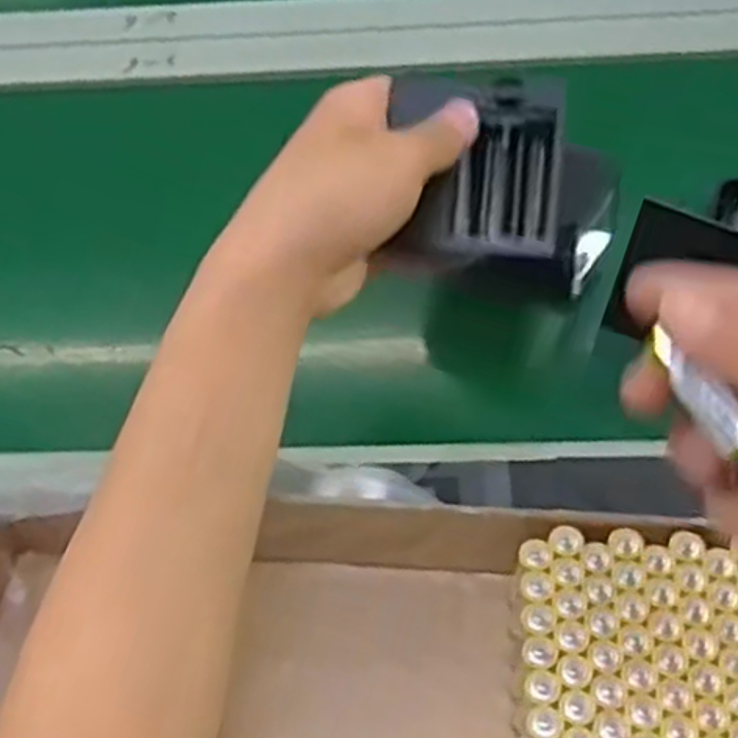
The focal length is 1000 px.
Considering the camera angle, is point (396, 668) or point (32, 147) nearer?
point (396, 668)

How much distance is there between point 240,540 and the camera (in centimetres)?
38.5

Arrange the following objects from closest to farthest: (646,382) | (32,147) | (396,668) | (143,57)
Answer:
(646,382) < (396,668) < (143,57) < (32,147)

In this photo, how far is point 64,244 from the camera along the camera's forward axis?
1.581 metres

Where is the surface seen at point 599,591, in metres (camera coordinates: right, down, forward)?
(0.092, 0.091, 0.409)

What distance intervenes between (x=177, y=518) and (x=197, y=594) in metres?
0.029

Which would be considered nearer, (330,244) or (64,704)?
(64,704)

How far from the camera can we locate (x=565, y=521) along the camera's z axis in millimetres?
429

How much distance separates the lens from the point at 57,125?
1.466 meters

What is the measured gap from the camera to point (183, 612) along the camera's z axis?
35.8cm

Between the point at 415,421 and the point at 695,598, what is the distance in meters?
0.397

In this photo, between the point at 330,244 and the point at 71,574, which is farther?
the point at 330,244

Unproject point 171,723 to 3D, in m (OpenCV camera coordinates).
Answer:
(-0.071, 0.128, 0.348)

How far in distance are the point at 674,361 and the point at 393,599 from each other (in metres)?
0.203

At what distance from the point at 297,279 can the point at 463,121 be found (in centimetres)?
11.6

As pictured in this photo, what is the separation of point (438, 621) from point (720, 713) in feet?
0.415

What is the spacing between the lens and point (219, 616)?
0.373 metres

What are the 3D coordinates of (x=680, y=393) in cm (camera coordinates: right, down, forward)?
(9.2, 0.8, 30.9)

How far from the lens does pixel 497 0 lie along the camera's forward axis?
30.58 inches

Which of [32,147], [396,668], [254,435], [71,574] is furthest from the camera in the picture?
[32,147]

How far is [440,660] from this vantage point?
0.447 metres

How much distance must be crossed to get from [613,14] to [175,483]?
563 millimetres

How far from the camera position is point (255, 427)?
1.297 feet
